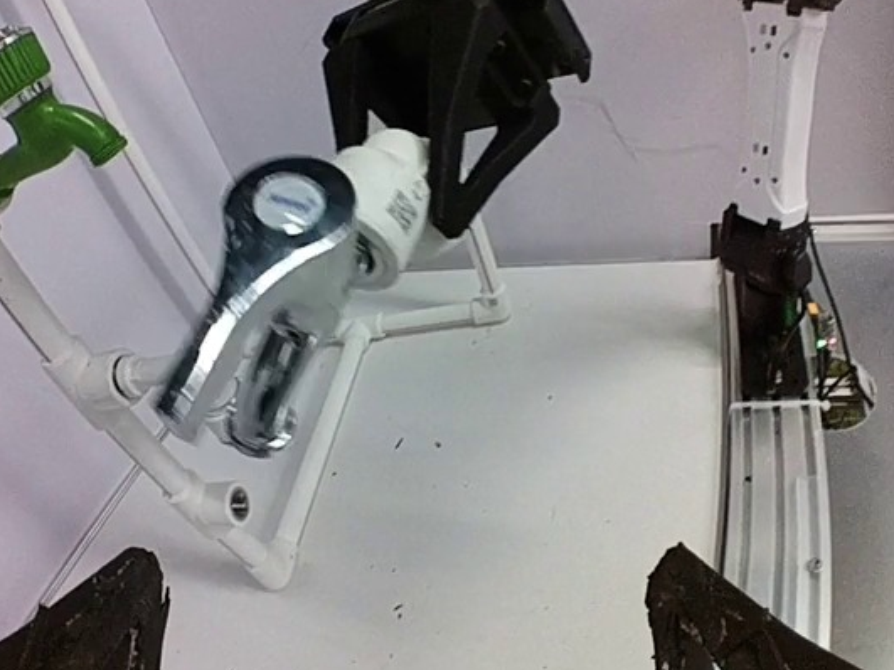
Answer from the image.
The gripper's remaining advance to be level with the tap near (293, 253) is 1.7 inches.
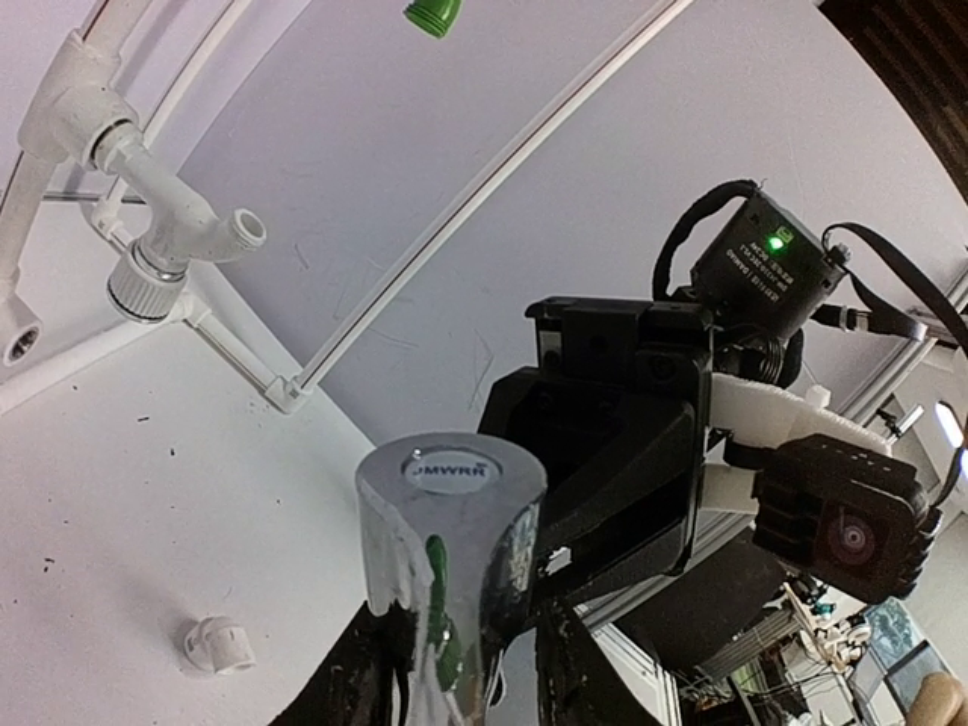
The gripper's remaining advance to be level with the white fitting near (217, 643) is 4.7 inches.
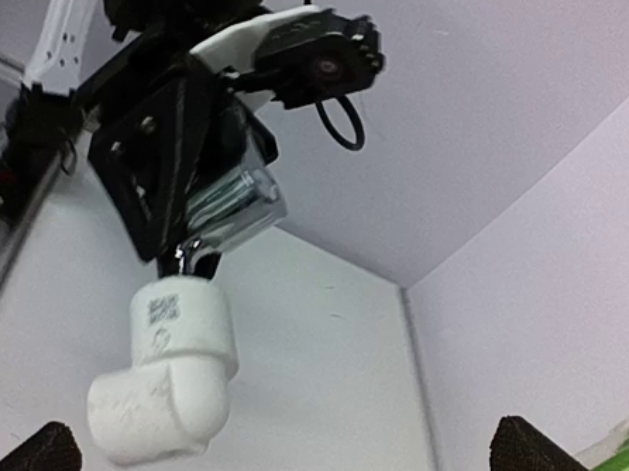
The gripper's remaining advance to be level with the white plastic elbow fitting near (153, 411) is 1.2 inches.
